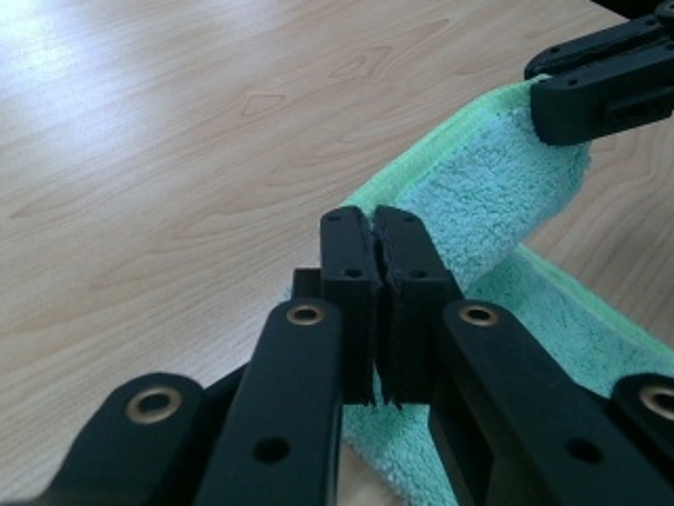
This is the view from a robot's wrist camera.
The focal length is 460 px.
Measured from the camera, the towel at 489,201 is 12.8 cm away.
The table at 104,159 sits 22.8 cm from the camera.
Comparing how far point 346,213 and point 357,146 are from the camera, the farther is point 357,146.
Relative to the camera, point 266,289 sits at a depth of 19.6 cm.
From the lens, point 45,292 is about 18.3 cm away.
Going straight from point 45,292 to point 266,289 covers 8.9 cm.
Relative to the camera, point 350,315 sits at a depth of 8.3 cm.
